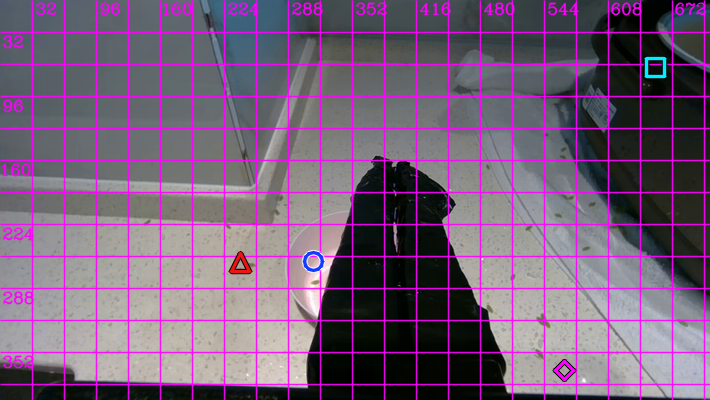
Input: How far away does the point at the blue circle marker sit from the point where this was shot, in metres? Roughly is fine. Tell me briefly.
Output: It's about 0.35 m away.
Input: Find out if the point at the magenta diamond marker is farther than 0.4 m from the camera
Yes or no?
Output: no
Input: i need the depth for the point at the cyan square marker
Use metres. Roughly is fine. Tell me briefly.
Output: The point at the cyan square marker sits about 0.33 m away.
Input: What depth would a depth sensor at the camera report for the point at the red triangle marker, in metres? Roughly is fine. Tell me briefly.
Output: Roughly 0.37 m.
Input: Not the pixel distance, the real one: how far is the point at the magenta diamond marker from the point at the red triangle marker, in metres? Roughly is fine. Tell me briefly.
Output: 0.31 m
